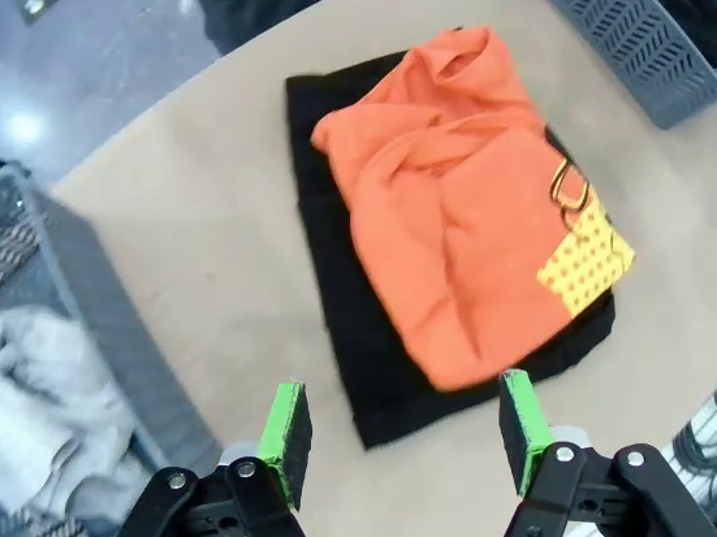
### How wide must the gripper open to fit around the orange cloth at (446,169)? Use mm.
Roughly 176mm

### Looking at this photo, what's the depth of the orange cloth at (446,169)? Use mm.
Roughly 362mm

